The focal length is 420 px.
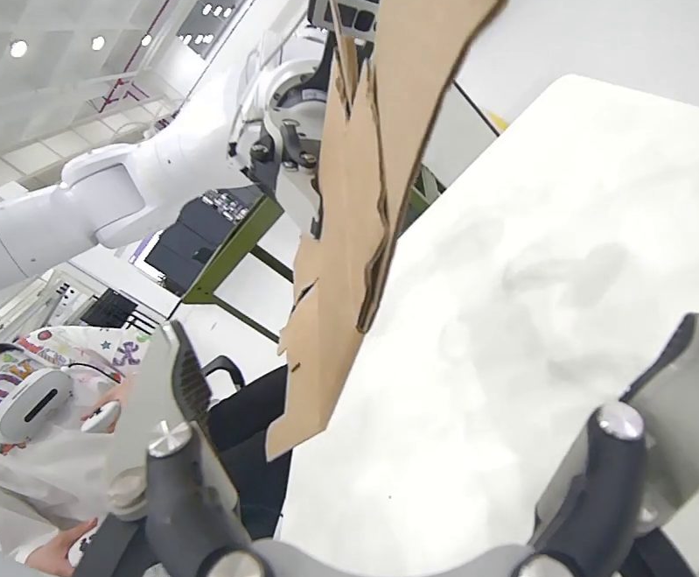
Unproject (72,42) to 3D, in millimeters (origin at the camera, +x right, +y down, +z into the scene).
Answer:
(-3511, -3103, 5538)

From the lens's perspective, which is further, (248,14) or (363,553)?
(248,14)

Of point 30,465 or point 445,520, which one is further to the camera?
point 30,465

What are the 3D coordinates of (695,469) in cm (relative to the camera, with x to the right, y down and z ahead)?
(6.2, 3.3, 6.5)

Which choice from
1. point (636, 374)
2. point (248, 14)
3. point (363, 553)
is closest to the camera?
point (636, 374)

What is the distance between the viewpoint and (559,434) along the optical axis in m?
0.263

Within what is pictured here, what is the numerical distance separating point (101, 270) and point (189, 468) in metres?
5.223

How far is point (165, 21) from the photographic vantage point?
626.3 centimetres

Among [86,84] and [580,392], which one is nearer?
[580,392]

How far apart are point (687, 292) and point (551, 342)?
4.03 inches

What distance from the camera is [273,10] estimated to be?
5989 mm

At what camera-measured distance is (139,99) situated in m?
6.653

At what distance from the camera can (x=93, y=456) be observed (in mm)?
877

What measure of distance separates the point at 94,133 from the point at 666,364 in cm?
739.5

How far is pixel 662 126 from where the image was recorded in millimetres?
335

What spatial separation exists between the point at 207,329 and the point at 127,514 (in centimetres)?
431.3

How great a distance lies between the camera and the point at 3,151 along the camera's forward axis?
5.487 metres

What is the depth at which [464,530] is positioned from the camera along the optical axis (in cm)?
28.4

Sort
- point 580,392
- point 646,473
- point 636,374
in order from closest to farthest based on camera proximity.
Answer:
point 646,473
point 636,374
point 580,392

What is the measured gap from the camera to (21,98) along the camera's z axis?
5.340 m

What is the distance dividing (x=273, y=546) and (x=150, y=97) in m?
7.827

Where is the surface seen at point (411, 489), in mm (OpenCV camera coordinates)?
(50, 173, 351)

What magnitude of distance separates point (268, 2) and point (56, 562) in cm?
689.0
